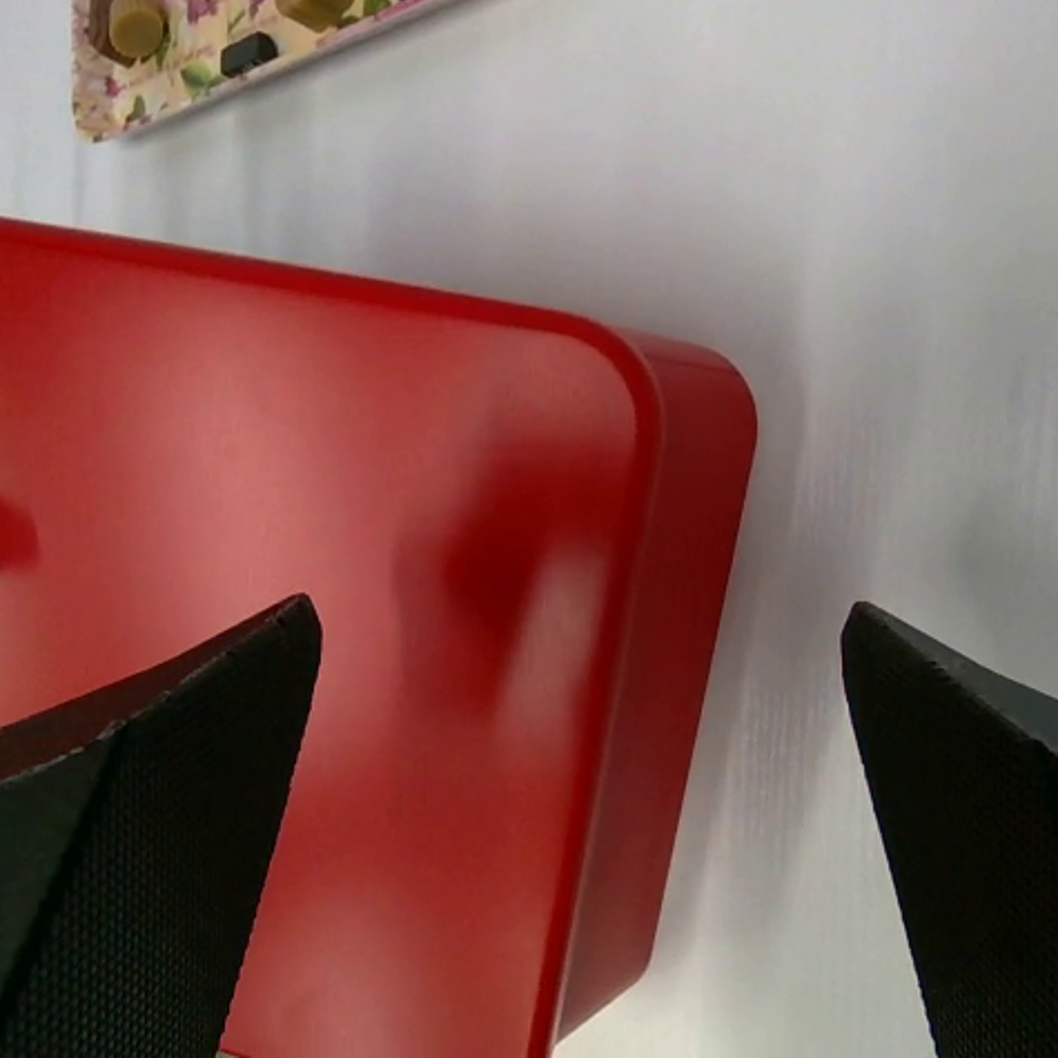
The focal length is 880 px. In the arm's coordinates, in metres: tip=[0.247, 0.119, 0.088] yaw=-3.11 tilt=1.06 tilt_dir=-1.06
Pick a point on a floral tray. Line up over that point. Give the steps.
Floral tray: at (116, 99)
Where the gripper would land: (600, 624)
Error right in the picture ≈ -0.332 m
Error up in the picture ≈ 0.216 m
Picture right, in the arm's axes = (cos(yaw), sin(yaw)) = (cos(-3.11), sin(-3.11)) = (-1.000, -0.032)
Picture up, in the arm's axes = (-sin(yaw), cos(yaw)) = (0.032, -1.000)
Move = error right × picture right + error up × picture up = -0.332 × (-1.000, -0.032) + 0.216 × (0.032, -1.000) = (0.339, -0.205) m
Target = tip + move = (0.247, 0.119) + (0.339, -0.205) = (0.586, -0.086) m
Length of the move = √(0.339² + (-0.205)²) = 0.396 m
Lined up before moving (within 0.02 m)? 0.396 ≥ 0.02, so no
